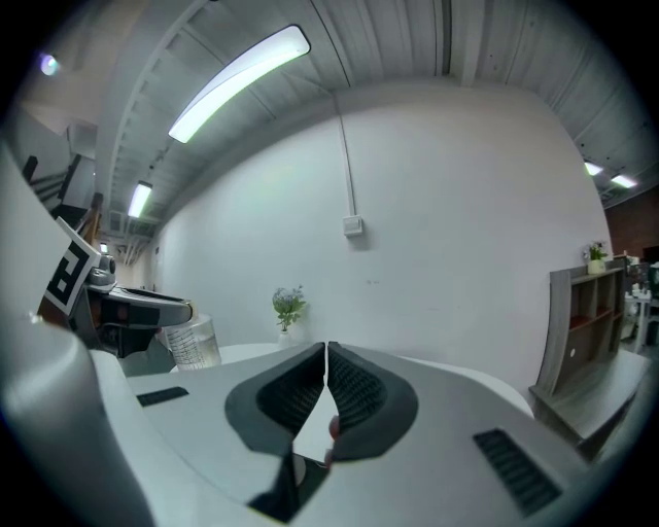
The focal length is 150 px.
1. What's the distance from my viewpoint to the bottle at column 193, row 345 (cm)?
about 14 cm
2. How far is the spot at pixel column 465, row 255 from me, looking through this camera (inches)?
about 20 in
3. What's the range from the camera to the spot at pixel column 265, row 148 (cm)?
about 102 cm
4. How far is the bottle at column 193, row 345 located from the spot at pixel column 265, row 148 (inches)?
about 55 in
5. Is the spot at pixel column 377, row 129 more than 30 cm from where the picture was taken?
yes
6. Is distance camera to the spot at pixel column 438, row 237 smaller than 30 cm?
no
